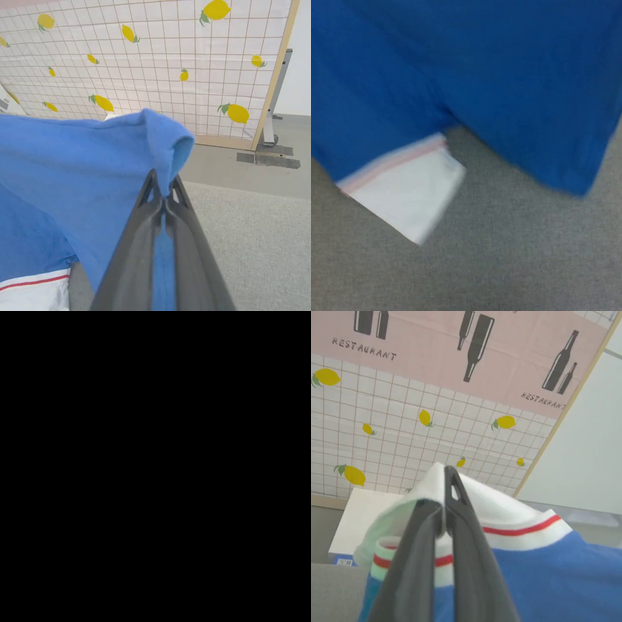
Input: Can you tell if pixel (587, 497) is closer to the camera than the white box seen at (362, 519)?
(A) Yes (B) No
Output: B
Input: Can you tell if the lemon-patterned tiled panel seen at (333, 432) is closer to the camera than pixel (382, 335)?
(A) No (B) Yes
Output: A
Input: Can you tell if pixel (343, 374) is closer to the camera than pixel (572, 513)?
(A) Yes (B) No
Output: A
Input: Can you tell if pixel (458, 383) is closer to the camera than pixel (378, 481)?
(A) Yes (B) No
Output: A
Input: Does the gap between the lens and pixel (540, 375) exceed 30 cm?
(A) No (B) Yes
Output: B
